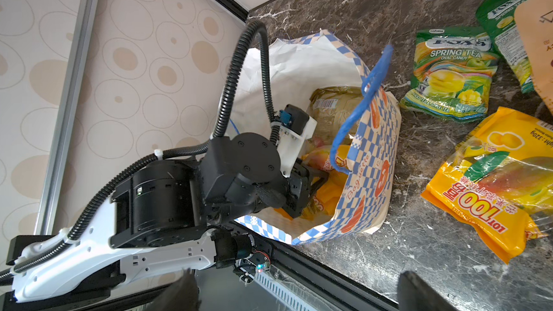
> Tell me the sideways distance I'd have to cover to line up with the green packet at (456, 57).
A: 258 millimetres left B: 258 millimetres right
B: 258 millimetres right
> In the left-right direction, how far is the yellow-orange gummy bag at (522, 174) from the fingers?
A: 283 millimetres right B: 283 millimetres left
A: 283 millimetres right
> What depth does the camera see the green packet at (456, 57) at?
A: 347 millimetres B: 230 millimetres C: 523 millimetres
A: 347 millimetres
> Estimate the camera's range to the yellow-orange gummy bag at (522, 174).
A: 270 millimetres B: 1261 millimetres C: 584 millimetres
A: 270 millimetres
